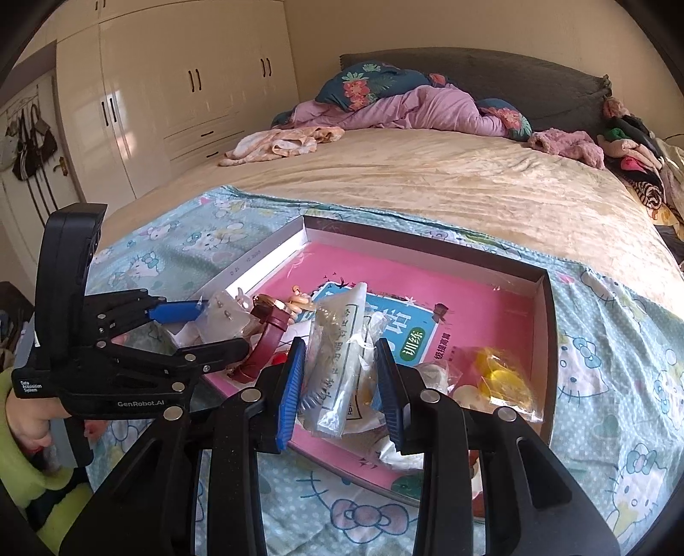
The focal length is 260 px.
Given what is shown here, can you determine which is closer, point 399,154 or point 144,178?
point 399,154

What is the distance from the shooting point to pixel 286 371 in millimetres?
91

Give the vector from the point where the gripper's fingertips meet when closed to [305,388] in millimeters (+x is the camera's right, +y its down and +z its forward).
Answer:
(-16, 10, -23)

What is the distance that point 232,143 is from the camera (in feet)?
6.798

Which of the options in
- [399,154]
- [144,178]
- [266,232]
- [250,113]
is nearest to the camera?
[266,232]

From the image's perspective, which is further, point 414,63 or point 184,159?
point 184,159

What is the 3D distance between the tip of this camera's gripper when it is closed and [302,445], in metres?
0.081

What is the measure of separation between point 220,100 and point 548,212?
2.494m

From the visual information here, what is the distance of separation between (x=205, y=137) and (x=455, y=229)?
2.317 metres

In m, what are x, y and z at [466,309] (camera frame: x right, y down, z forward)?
(0.120, 0.027, 0.227)

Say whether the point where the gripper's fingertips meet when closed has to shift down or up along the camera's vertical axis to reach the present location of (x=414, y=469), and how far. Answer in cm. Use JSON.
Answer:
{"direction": "down", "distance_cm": 6.7}

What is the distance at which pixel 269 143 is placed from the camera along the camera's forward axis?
94.1 cm

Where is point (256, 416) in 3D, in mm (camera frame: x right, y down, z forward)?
(-26, 42, 71)

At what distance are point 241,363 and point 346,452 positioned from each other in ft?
0.315

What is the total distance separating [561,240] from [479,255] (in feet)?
0.741

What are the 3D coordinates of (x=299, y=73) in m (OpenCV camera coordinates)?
(-0.436, -2.252, 2.177)

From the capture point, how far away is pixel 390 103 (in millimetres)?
1140

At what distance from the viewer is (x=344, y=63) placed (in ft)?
5.602

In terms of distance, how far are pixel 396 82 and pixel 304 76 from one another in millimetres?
1727

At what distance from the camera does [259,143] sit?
37.91 inches

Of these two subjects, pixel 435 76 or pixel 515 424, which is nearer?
pixel 515 424

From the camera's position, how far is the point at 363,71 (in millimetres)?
1078

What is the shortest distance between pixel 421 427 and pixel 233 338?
154 mm

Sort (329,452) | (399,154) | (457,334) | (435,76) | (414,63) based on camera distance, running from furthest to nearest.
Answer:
(414,63)
(435,76)
(399,154)
(457,334)
(329,452)

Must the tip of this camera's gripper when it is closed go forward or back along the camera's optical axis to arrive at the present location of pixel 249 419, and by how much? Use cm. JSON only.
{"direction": "back", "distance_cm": 6.2}

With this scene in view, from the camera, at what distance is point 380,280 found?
27.3 centimetres

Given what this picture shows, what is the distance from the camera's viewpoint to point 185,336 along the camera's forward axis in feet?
0.666
